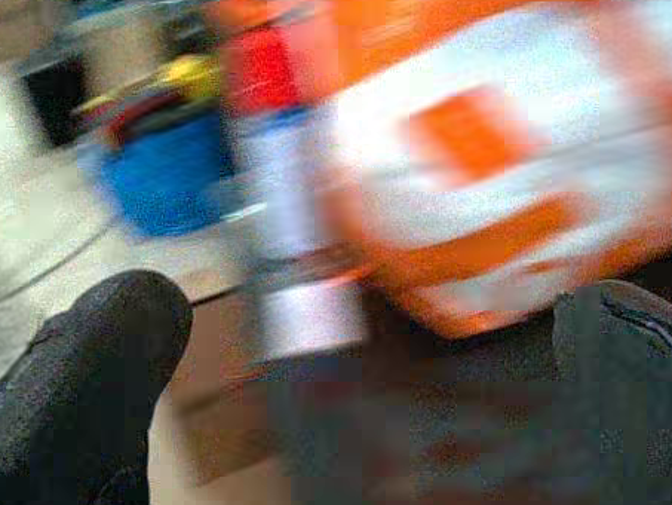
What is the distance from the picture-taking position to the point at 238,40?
404mm

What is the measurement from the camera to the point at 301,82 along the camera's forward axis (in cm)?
38.8

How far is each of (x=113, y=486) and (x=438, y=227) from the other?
1.117 ft

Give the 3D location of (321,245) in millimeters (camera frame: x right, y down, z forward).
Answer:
(-12, -4, 476)

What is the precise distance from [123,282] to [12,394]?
1.02 inches

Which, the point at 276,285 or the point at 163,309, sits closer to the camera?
the point at 163,309

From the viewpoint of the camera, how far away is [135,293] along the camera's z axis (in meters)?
0.09

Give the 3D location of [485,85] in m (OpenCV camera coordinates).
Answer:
(0.087, -0.097, 0.357)

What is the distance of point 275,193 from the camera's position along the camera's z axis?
49.3 cm

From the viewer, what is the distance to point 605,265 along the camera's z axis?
459mm

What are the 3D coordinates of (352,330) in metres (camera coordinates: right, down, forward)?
(0.013, 0.064, 0.494)

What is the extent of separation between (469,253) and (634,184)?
0.13 meters

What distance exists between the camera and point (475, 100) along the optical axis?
361 millimetres

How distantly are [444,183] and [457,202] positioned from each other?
1.7 cm

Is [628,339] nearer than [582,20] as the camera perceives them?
Yes

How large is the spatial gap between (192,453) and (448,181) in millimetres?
709

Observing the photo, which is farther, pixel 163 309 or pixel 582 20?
pixel 582 20

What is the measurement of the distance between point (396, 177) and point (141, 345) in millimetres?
310

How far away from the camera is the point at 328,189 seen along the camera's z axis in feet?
1.34

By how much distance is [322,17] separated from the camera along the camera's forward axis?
35.1 cm

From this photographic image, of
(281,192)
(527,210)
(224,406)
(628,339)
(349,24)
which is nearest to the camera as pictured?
(628,339)

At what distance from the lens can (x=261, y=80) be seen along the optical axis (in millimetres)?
412

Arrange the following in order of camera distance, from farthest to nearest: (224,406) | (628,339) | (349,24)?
1. (224,406)
2. (349,24)
3. (628,339)
